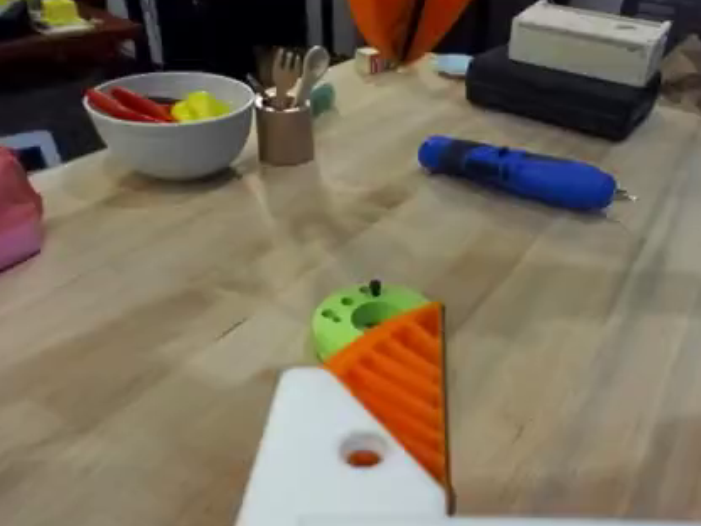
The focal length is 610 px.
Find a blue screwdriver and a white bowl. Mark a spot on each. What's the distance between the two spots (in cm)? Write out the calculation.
Blue screwdriver: pixel (516, 172), depth ~ 61.0 cm
White bowl: pixel (169, 132), depth ~ 53.8 cm
Offset across the image ~ 31.4 cm
Depth offset = 61.0 - 53.8 = 7.2 cm
Total distance = sqrt(offset across the image**2 + depth offset**2) = sqrt(31.4**2 + 7.2**2) = 32.2 cm
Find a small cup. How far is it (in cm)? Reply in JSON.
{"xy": [285, 130], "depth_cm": 62.8}
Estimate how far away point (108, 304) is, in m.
0.443
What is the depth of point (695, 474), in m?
0.361
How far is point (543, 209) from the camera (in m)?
0.617
